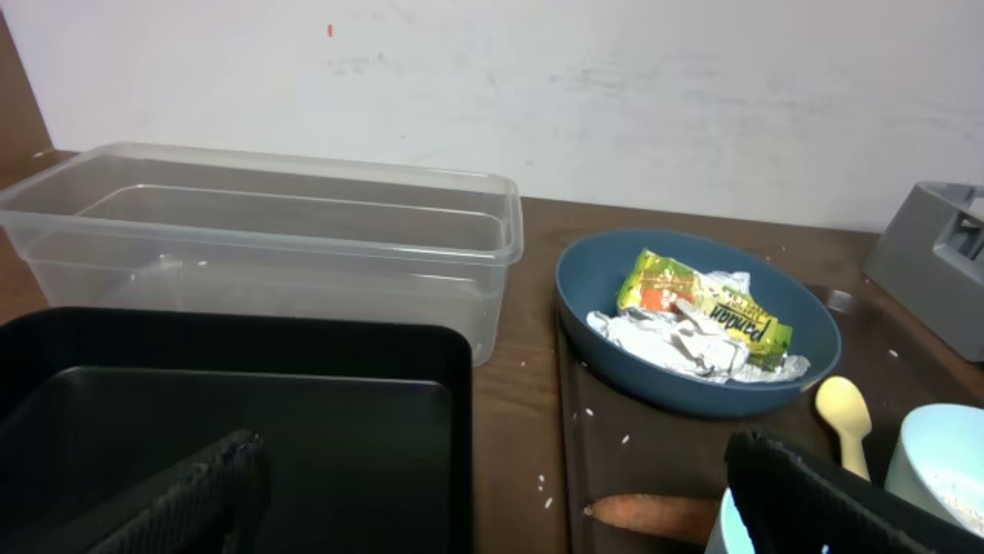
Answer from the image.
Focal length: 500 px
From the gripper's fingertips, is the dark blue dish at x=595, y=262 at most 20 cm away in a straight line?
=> no
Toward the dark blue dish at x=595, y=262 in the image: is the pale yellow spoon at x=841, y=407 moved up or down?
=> up
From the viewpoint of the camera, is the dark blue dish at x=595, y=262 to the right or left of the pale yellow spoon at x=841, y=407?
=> left
